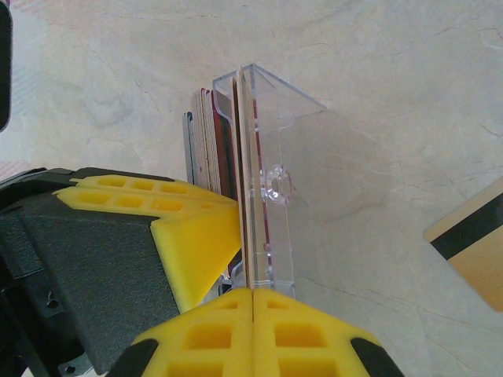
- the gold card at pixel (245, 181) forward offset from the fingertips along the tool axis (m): 0.021
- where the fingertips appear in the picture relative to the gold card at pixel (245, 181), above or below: below
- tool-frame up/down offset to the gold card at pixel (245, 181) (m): 0.032 up
